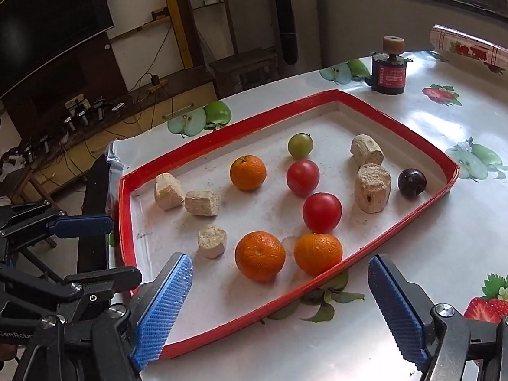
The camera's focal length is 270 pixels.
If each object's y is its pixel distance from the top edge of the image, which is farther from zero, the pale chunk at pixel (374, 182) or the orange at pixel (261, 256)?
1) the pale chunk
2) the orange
2
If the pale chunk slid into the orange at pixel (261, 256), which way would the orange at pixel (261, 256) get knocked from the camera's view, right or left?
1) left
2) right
1
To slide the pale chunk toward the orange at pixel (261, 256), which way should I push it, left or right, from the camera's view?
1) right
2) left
2
